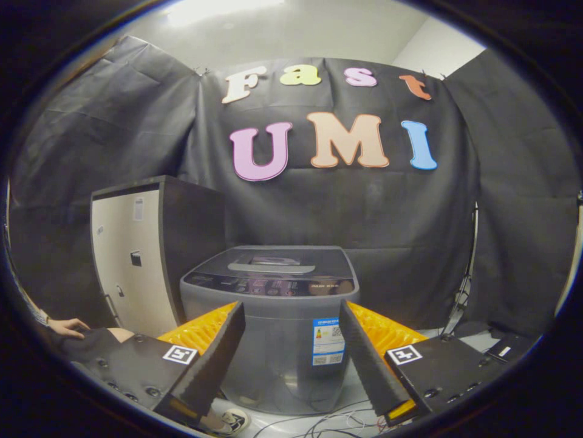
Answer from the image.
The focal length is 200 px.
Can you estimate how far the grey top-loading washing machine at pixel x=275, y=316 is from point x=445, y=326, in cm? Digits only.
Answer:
111.4
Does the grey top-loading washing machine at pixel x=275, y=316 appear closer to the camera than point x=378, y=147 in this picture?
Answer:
yes
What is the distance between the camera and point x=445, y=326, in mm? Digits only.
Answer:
706
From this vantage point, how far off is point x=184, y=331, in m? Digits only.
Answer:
0.085
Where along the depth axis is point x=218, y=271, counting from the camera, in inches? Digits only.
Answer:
16.4
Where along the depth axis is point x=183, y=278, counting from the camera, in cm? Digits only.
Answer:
37.5
